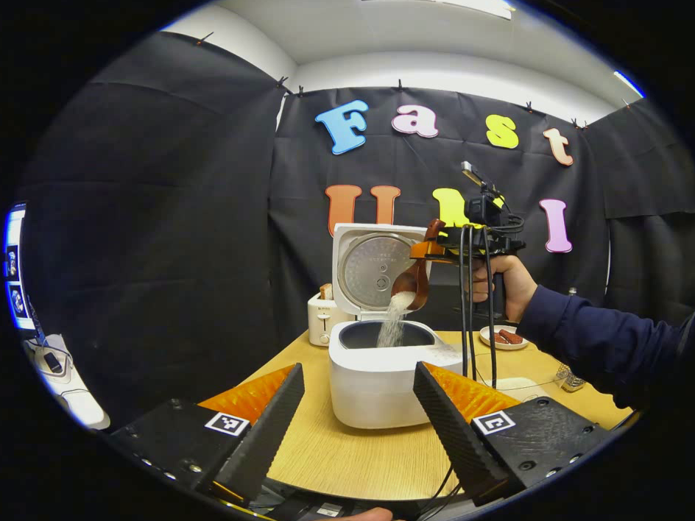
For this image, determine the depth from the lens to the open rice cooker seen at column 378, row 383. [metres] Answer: Approximately 0.269 m
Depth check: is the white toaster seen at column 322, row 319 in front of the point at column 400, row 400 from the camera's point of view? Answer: No
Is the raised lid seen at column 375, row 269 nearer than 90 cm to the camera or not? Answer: Yes
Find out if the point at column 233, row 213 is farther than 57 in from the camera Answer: No
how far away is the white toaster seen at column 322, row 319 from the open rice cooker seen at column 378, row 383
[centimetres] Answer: Approximately 40.7 cm
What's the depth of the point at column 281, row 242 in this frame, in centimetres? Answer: Approximately 98.3 cm
